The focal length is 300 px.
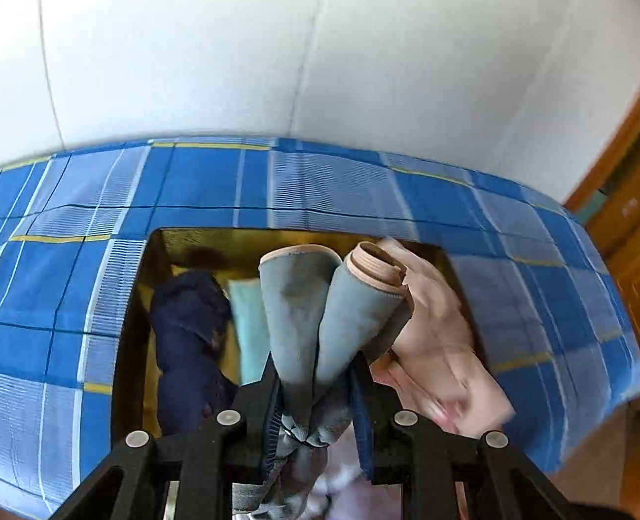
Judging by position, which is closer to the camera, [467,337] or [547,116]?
[467,337]

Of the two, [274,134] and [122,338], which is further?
[274,134]

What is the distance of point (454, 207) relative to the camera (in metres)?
0.432

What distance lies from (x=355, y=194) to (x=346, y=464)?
1.045ft

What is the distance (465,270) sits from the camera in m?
0.356

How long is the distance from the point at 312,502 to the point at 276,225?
0.268 meters

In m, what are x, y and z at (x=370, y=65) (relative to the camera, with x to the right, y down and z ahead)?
(0.073, -0.280, 0.369)

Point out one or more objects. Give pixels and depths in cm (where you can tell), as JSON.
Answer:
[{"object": "blue plaid sheet", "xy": [46, 281]}, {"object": "navy cloth", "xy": [189, 330], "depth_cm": 20.1}, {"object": "pink garment", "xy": [441, 345], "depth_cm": 22.0}, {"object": "wooden box", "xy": [140, 291], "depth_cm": 20.7}]

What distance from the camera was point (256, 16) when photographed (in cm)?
28.7

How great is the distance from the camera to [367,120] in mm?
445

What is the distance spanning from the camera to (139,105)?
1.142ft

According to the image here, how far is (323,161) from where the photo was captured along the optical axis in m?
0.416

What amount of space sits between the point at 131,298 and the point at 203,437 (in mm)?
172

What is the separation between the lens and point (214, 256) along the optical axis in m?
0.262

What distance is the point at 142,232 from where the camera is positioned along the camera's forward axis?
0.285 m

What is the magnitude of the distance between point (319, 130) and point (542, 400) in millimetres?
495

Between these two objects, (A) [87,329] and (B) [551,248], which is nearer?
(A) [87,329]

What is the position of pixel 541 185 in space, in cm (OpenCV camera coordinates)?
(55.2, -19.1, 59.4)
